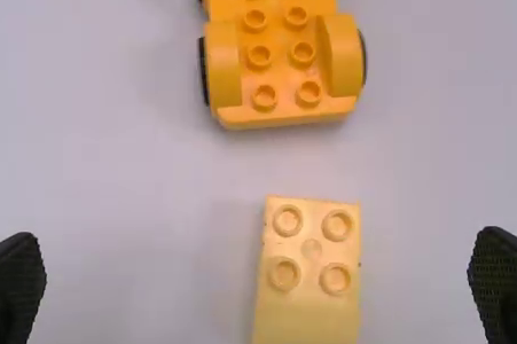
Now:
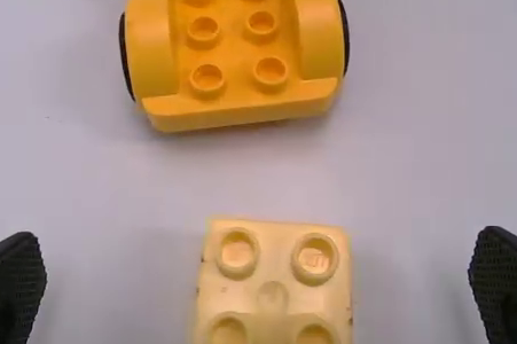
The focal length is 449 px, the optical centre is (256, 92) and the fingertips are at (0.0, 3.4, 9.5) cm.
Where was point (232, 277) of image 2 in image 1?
[284, 235]
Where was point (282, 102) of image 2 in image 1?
[317, 114]
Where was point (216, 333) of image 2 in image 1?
[276, 270]
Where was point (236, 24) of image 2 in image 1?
[284, 52]
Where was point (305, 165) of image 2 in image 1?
[329, 155]
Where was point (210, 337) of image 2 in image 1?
[272, 273]
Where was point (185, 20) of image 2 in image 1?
[245, 46]
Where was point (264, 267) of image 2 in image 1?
[305, 230]
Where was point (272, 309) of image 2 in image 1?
[310, 256]
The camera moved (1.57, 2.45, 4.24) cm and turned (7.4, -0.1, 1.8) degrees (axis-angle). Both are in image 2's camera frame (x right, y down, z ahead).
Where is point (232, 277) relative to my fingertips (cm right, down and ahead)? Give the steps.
Same point in image 1: (284, 235)
Lens distortion: small
Without the rotation = (284, 235) rotated by (-7.4, 0.1, -1.8) degrees = (292, 301)
Parallax in x = 292 − 232 = 60 px
Pixels from centre = 292 − 256 = 36 px
Depth = (focal length × move right − pixels from centre × move ahead) / parallax = (449 × 1.57 − 36 × 4.24) / 60 = (704.93 − 152.64) / 60 = 552.29 / 60 = 9.2 cm
Right of the camera = (x − centre x) × depth / focal length = (232 − 256) × 9.2 / 449 = -0.5 cm
Down from the camera = (y − centre y) × depth / focal length = (277 − 92) × 9.2 / 449 = 3.8 cm
From the fingertips = (right, down, depth) − fingertips = (-0.5, 3.8, 9.2) − (0.0, 3.4, 9.5) = (-0.5, 0.4, -0.3) cm
Is that point where the fingertips would close? yes
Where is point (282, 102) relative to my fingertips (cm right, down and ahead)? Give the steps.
Same point in image 1: (317, 114)
Lens distortion: small
Without the rotation = (317, 114) rotated by (-7.4, 0.1, -1.8) degrees = (320, 171)
Parallax in y = 171 − 102 = 69 px
Pixels from centre = 171 − 92 = 79 px
Depth = (focal length × move down − pixels from centre × move ahead) / parallax = (449 × 2.45 − 79 × 4.24) / 69 = (1100.05 − 334.96) / 69 = 765.09 / 69 = 11.1 cm
Right of the camera = (x − centre x) × depth / focal length = (282 − 256) × 11.1 / 449 = 0.6 cm
Down from the camera = (y − centre y) × depth / focal length = (102 − 92) × 11.1 / 449 = 0.2 cm
From the fingertips = (right, down, depth) − fingertips = (0.6, 0.2, 11.1) − (0.0, 3.4, 9.5) = (0.6, -3.2, 1.6) cm
Is that point where the fingertips would close? no
